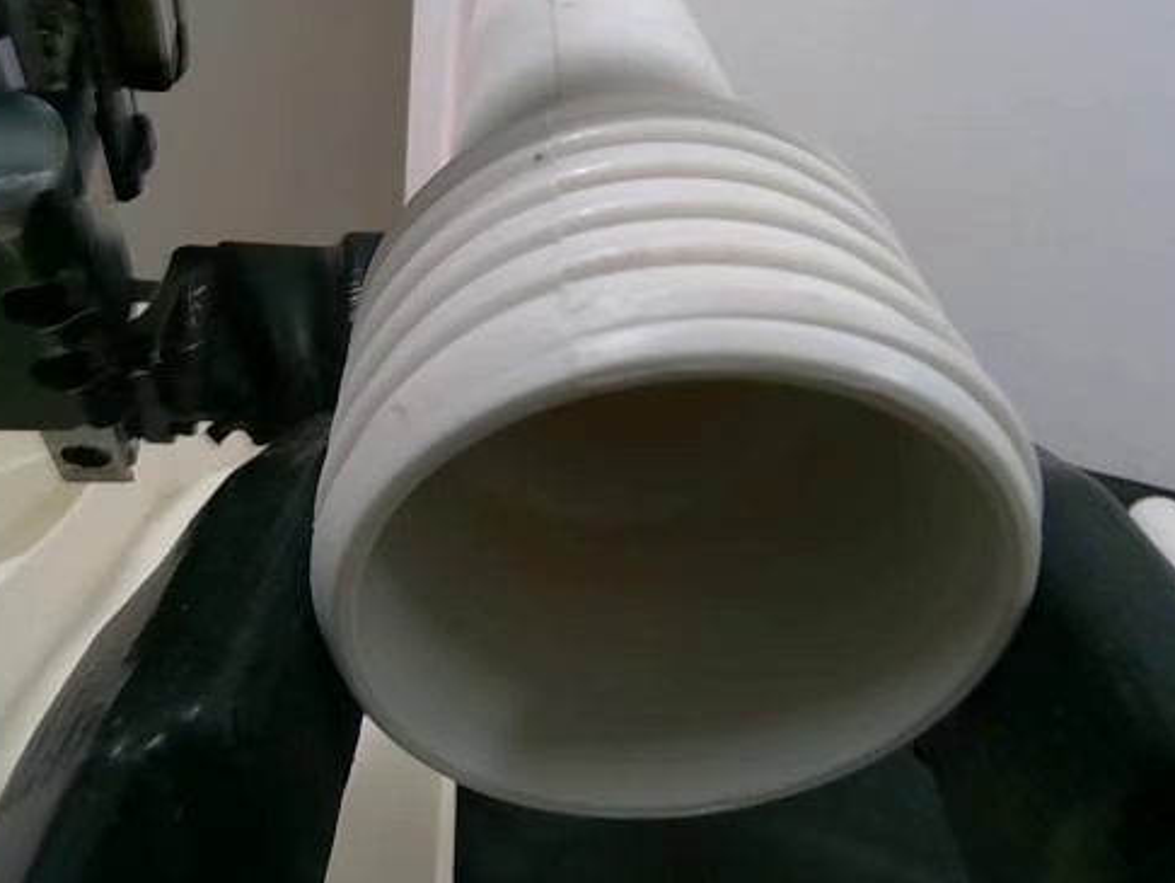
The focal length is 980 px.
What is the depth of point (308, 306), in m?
0.124
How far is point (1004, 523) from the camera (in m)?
0.061
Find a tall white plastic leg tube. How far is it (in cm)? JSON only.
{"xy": [721, 368], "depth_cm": 5.3}
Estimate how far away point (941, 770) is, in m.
0.071
